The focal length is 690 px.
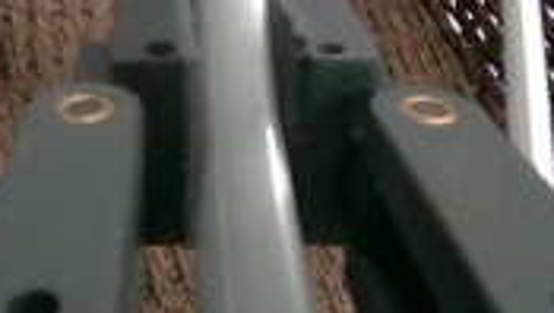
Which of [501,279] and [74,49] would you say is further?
[74,49]

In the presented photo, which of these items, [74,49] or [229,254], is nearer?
[229,254]

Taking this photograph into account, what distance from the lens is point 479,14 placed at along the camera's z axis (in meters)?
0.36

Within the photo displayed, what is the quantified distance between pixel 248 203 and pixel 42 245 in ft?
0.09

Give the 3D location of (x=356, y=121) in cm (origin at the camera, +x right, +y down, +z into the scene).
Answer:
(1.0, -0.5, 8.8)

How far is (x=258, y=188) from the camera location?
0.271 feet

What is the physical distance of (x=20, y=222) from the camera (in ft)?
0.20

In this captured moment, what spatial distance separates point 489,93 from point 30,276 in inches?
12.97

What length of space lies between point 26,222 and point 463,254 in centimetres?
3.9

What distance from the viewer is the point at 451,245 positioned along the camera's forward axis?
0.213 feet

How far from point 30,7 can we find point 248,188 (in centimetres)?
23.2

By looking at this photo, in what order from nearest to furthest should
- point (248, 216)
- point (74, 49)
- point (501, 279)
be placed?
point (501, 279)
point (248, 216)
point (74, 49)

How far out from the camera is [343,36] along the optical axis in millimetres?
92

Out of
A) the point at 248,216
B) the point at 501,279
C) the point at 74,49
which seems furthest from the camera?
the point at 74,49

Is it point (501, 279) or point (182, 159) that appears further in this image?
point (182, 159)

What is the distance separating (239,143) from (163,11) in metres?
0.03

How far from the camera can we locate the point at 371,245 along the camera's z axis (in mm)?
87

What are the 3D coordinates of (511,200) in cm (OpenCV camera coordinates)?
(2.2, 0.4, 7.0)

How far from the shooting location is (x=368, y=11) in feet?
1.18

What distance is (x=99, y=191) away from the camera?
2.61 inches

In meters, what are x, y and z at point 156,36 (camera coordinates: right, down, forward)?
(-0.016, -0.016, 0.089)

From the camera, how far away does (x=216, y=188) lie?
3.28 inches

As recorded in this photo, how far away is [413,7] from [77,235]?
0.34 meters
